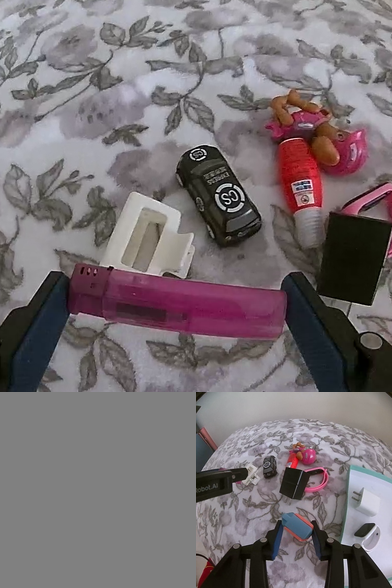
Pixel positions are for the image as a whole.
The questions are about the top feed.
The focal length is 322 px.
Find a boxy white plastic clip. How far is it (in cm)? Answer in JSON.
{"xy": [149, 237], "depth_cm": 18.6}
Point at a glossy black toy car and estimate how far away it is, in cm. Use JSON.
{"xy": [220, 198], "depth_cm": 18.9}
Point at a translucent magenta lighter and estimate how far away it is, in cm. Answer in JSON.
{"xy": [175, 303], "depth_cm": 10.2}
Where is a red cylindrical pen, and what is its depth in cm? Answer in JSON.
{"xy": [301, 193], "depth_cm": 19.6}
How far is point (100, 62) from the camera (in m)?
0.285
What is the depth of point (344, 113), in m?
0.237
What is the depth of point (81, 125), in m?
0.249
